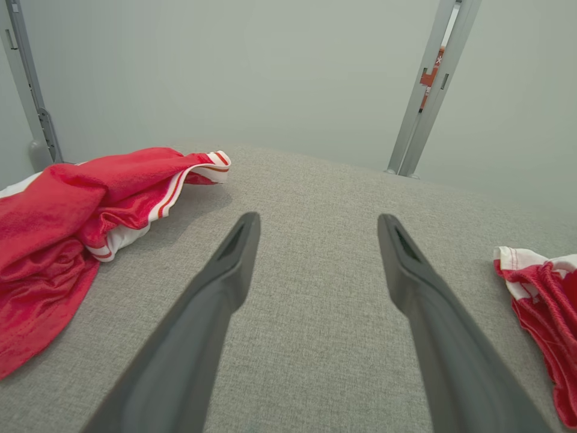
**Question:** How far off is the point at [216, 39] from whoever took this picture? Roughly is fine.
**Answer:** It's 68 centimetres away.

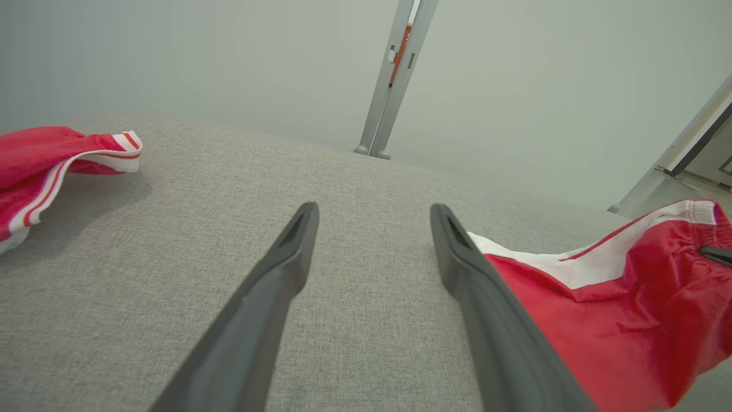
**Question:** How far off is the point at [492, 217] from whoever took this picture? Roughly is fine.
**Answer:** It's 38 centimetres away.

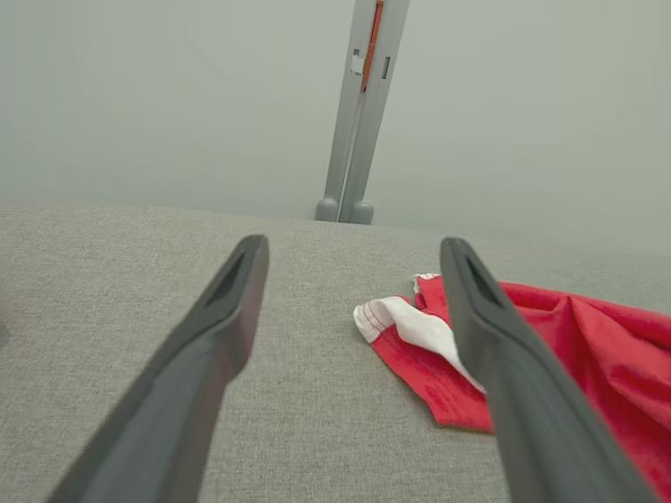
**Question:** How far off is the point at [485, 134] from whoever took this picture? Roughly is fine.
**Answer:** It's 76 centimetres away.

